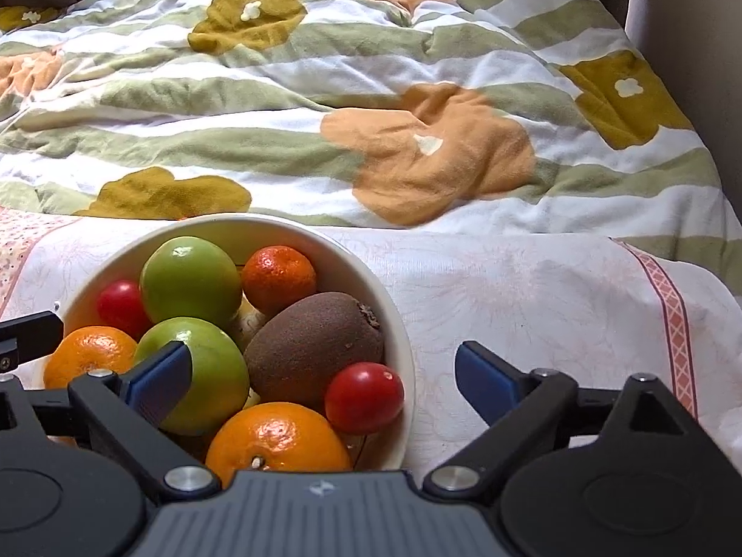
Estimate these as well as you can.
What gripper opening do I need for the red tomato near 365,396? Use inches. Number only. Answer: 1.3
Give me the depth of the flowered quilt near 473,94. Use inches. Number only. Answer: 23.9
